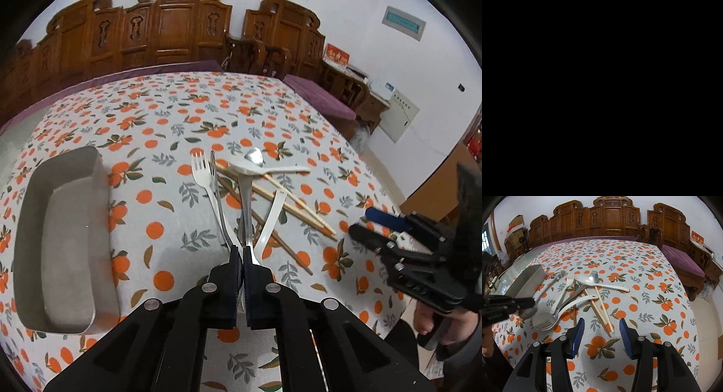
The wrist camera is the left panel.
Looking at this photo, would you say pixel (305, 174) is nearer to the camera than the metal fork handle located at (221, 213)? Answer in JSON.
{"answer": false}
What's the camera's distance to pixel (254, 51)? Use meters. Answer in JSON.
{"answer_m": 0.580}
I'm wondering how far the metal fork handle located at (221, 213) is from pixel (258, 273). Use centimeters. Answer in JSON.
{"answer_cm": 13.1}
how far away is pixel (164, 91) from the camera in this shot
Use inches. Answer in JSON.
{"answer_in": 14.7}
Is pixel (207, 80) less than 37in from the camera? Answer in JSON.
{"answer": true}
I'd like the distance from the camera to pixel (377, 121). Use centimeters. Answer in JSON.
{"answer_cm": 122.8}
